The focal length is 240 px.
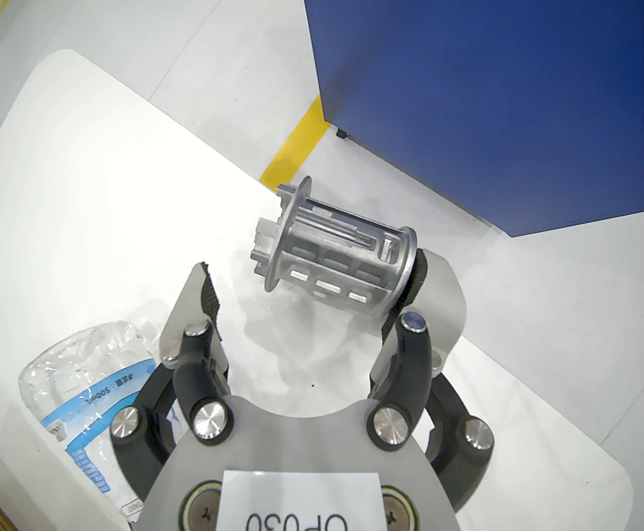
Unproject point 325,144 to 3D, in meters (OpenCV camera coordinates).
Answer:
(0.054, -0.380, 0.797)

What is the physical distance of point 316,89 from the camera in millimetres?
810

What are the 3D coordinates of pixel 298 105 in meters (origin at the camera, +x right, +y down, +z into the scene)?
(-0.037, -0.529, 0.819)

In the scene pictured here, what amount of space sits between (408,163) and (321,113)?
369 mm

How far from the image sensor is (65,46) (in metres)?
1.026

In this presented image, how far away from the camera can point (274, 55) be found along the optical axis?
844 millimetres

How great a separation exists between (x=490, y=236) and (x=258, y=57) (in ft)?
3.316

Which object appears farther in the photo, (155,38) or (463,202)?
(155,38)

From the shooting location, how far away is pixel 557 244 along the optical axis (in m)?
0.672

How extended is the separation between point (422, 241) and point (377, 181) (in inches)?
9.24

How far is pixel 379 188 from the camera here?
0.753m

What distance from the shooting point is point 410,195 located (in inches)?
28.68

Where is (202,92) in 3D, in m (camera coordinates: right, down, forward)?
(-0.404, -0.631, 0.888)

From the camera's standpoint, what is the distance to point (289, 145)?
2.686ft

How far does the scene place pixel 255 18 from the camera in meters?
0.865

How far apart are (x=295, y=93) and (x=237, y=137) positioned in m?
0.256

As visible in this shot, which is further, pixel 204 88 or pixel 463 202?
pixel 204 88

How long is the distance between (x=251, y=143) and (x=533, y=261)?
99.3cm

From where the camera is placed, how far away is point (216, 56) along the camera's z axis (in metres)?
0.886

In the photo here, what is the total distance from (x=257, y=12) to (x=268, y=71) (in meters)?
0.282
